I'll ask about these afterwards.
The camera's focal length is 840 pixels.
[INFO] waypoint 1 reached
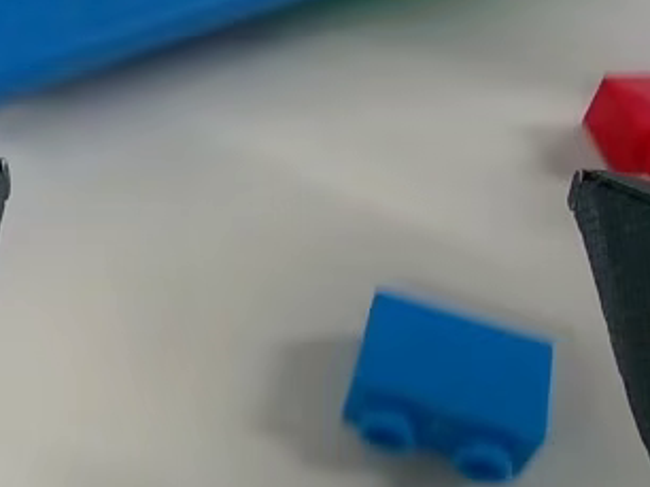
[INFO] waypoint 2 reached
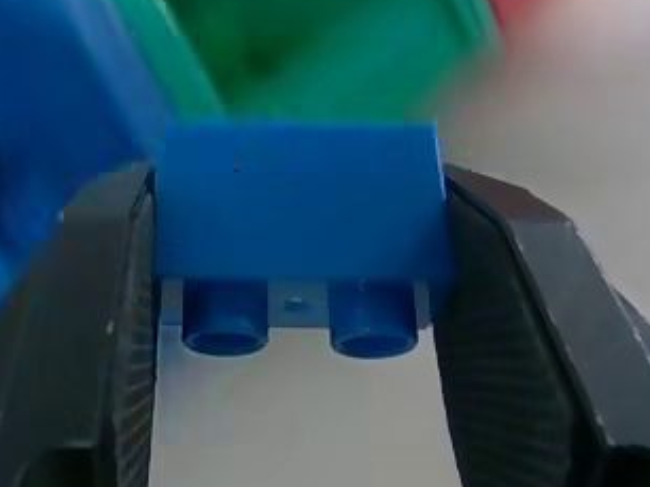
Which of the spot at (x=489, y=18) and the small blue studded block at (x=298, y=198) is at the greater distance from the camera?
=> The spot at (x=489, y=18)
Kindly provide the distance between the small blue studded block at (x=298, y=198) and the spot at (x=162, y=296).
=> 1.9 centimetres
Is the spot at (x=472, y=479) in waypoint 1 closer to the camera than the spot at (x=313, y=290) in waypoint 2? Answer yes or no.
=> No
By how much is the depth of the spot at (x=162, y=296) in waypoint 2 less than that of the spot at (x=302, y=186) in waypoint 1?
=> 8.8 centimetres
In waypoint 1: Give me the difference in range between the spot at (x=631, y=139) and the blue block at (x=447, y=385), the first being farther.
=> 5.6 centimetres
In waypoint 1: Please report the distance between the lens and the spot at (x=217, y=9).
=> 18.0 centimetres
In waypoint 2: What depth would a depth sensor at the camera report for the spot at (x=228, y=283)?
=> 9.3 centimetres
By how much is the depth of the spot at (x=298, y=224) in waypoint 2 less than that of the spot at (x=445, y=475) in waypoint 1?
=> 4.9 centimetres
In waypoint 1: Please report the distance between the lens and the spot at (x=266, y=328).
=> 15.9 centimetres
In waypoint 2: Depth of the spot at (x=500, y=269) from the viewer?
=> 8.0 centimetres
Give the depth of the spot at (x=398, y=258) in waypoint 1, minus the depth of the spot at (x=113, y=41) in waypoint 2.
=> 2.5 centimetres
